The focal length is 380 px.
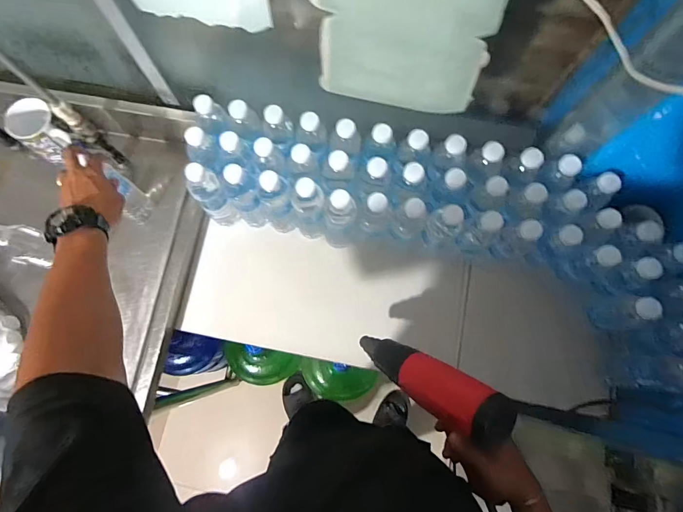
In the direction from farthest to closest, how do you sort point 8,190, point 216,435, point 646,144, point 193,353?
1. point 216,435
2. point 193,353
3. point 8,190
4. point 646,144

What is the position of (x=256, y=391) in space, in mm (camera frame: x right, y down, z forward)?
(-362, 576, 1573)

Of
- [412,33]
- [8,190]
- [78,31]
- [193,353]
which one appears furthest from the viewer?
[193,353]

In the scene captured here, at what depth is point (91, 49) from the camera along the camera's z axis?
68.8cm

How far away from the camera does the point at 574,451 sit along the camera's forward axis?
1.276 m

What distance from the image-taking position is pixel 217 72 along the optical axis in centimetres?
66.2

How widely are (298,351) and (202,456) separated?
103.4 cm

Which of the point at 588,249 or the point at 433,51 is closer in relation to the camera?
the point at 433,51

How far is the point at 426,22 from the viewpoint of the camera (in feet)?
1.620

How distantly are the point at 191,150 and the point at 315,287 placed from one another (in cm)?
34.9

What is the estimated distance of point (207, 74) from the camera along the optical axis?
658mm

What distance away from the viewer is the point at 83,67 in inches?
30.28

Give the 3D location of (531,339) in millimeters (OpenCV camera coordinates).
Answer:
(418, 185, 855)

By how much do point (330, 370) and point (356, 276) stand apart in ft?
1.635

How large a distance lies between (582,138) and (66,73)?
0.994 meters

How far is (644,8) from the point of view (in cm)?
61.1

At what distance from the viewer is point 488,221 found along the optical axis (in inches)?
24.52

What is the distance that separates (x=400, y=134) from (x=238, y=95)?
0.301m

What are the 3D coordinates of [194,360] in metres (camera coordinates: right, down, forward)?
(-0.467, 0.333, 1.180)

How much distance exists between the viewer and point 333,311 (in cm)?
77.4

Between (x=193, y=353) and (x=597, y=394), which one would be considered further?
(x=193, y=353)

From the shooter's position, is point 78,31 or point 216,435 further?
point 216,435

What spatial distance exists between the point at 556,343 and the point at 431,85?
0.578m
